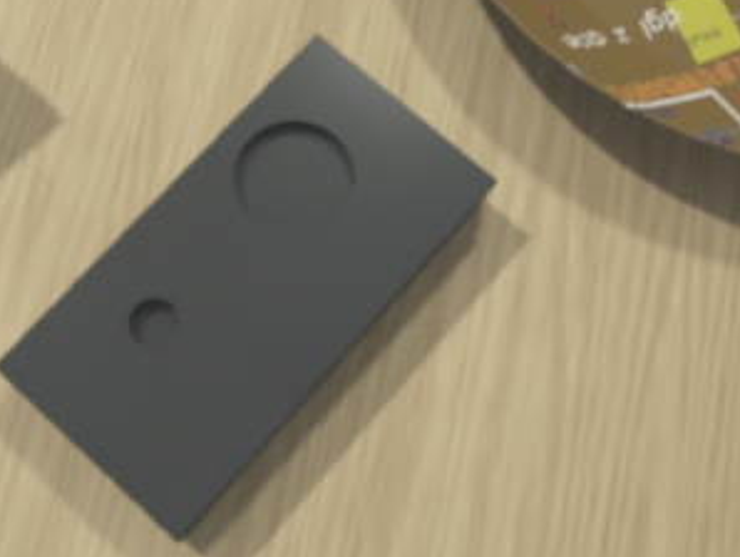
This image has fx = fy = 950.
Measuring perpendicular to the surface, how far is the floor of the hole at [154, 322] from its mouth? 0.4 cm
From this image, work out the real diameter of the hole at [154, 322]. 1.3 cm
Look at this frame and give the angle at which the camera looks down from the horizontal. 76 deg
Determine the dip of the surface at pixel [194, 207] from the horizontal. 0 deg
